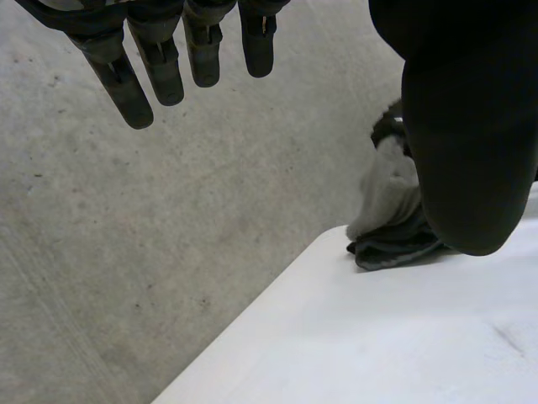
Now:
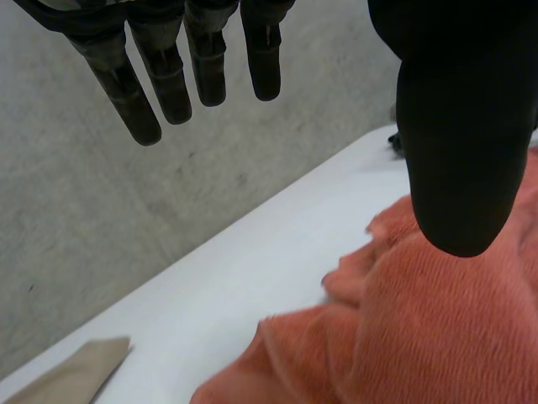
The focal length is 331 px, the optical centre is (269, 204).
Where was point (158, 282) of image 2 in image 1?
out of view
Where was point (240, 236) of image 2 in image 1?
[212, 375]
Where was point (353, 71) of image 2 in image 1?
[300, 179]
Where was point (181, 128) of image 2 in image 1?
[137, 259]
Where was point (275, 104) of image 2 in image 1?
[232, 221]
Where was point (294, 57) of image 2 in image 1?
[246, 173]
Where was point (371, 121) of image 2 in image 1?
[323, 222]
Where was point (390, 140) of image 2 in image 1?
[349, 249]
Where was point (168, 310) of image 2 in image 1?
out of view
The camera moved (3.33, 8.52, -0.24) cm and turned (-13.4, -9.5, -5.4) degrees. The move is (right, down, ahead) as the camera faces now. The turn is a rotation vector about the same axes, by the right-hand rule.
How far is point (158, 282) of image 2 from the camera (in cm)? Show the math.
Same point in image 1: out of view, so can't triangulate
Depth by eye ≈ 58.4 cm
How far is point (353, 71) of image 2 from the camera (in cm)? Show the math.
Same point in image 1: (300, 179)
Lens distortion: small
Corrected for the turn = (300, 179) rotated by (13.4, 9.5, 5.4) degrees = (366, 102)
Disparity in y = 102 − 71 = 31 px
Pixels from centre = 102 − 204 = -102 px
Depth = (focal length × move down − pixels from centre × move ahead) / disparity = (331 × 8.52 − (-102) × (-0.24)) / 31 = (2820.12 − 24.48) / 31 = 2795.64 / 31 = 90.2 cm
